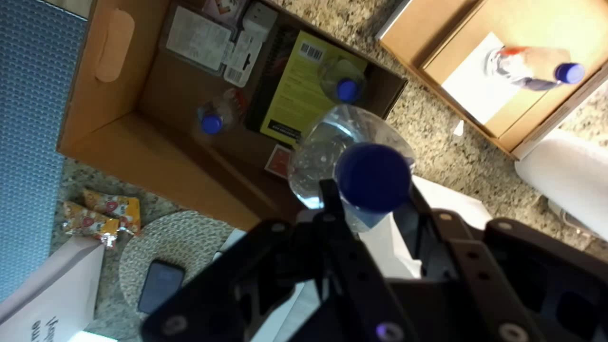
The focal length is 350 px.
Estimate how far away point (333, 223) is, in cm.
12.5
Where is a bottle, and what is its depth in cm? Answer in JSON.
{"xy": [537, 68], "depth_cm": 55.9}
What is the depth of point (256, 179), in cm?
72.7
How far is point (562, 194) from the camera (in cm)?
64.1
